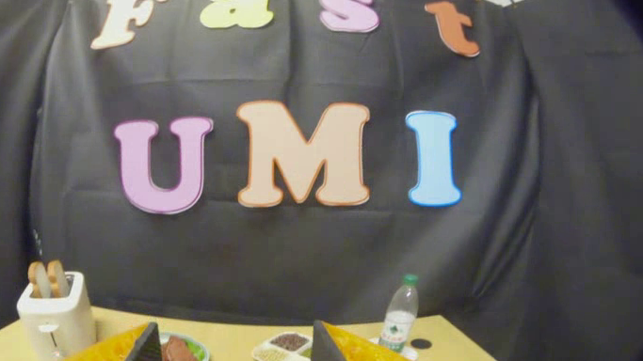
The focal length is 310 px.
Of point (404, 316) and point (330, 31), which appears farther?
point (330, 31)

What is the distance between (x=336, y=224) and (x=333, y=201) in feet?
0.24

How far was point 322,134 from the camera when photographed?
87.4cm

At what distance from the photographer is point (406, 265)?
87.0 centimetres

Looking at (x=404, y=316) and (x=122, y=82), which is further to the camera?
(x=122, y=82)

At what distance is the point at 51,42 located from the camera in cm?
73.5

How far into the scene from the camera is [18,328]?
0.38 metres

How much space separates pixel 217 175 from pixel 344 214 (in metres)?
0.38

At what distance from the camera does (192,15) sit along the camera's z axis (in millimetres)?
862

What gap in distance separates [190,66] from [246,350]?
0.92 meters

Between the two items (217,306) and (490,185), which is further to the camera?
(490,185)

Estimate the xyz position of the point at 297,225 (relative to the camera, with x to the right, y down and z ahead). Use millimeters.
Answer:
(-63, 140, 840)

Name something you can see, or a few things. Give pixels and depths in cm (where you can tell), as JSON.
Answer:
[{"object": "white toaster", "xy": [56, 321], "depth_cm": 32.5}, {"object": "water bottle", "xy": [400, 314]}, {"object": "small divided white dish", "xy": [285, 352], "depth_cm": 56.2}]

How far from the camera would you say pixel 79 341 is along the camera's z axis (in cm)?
35.5

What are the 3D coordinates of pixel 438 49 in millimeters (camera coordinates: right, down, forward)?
(446, -536, 960)

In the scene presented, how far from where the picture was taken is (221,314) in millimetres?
791

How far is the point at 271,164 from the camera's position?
2.772 feet

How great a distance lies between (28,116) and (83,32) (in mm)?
425
